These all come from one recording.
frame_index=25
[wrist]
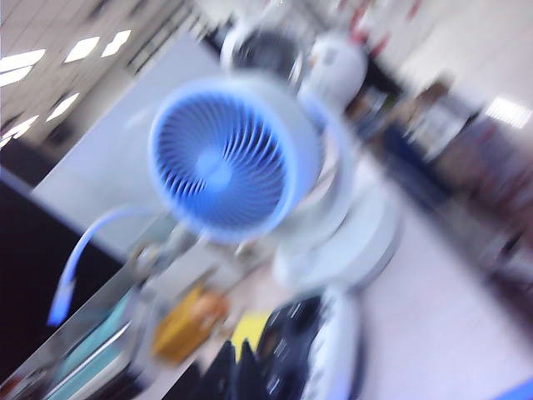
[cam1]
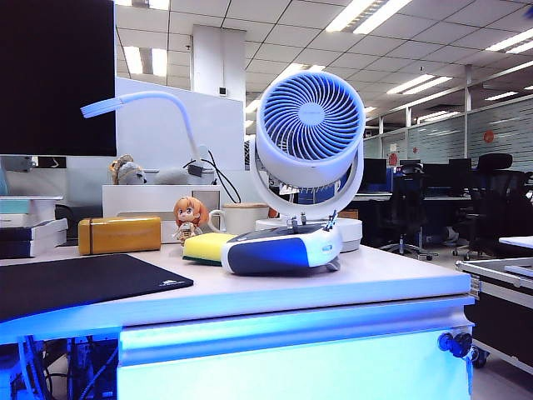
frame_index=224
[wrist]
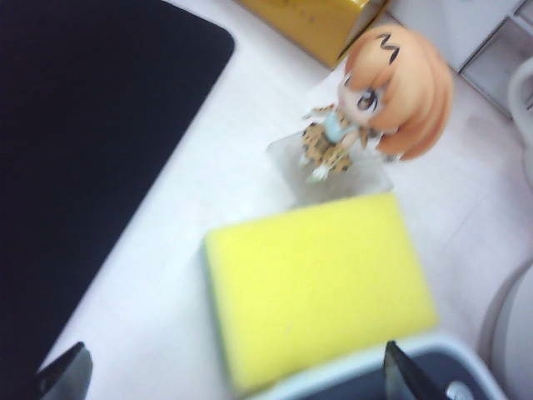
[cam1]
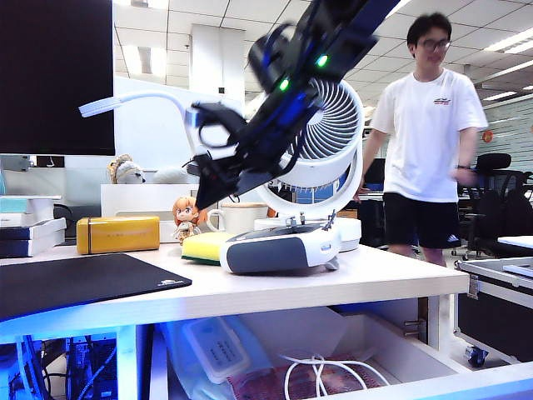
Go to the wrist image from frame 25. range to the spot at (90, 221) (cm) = 90.4
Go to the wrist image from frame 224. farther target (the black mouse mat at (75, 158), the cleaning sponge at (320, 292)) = black mouse mat
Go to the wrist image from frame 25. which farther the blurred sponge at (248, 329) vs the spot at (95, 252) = spot at (95, 252)
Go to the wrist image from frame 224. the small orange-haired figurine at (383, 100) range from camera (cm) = 16.5
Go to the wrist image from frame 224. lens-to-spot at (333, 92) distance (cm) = 27.1
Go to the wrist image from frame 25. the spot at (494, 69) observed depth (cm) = 204.6
